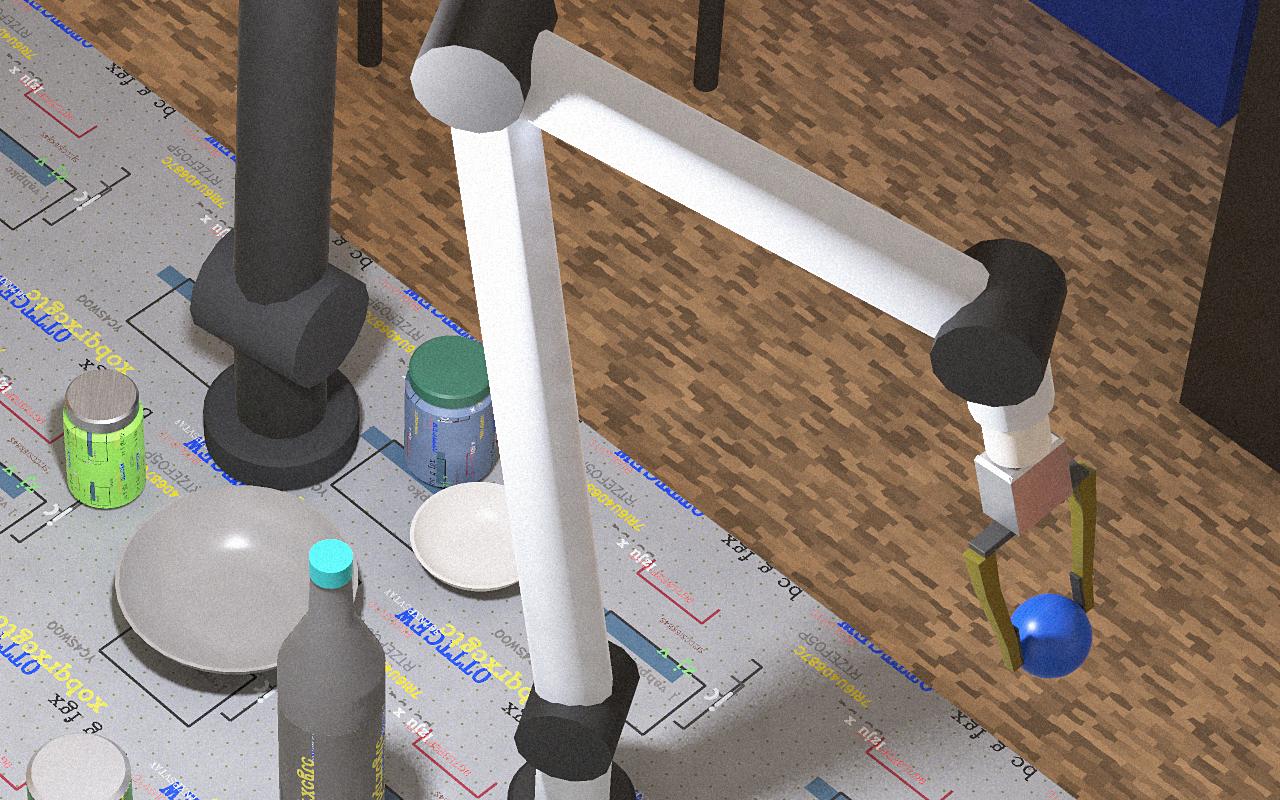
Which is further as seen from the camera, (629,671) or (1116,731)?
(1116,731)

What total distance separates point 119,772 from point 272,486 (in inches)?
15.03

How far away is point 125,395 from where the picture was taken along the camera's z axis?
3485mm

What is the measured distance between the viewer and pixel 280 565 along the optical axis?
350.7cm

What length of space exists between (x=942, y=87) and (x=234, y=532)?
6.127 ft

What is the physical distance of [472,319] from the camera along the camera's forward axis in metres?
4.932

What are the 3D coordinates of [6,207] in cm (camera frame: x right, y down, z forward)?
(-51.7, -15.7, 375.3)

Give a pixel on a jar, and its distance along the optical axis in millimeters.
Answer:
(449, 412), 3505 millimeters

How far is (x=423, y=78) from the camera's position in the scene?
2.784 m

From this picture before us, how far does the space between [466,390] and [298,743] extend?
1.235 feet

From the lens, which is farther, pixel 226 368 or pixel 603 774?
pixel 226 368

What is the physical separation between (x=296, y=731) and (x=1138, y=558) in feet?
5.584

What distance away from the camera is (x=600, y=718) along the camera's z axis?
10.562ft

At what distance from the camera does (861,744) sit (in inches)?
134.88

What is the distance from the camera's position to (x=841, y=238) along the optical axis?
2.820m

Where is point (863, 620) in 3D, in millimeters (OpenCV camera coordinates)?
(227, 224, 4679)

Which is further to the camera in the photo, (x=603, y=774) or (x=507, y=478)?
(x=603, y=774)

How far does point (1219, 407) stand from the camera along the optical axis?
4.847m
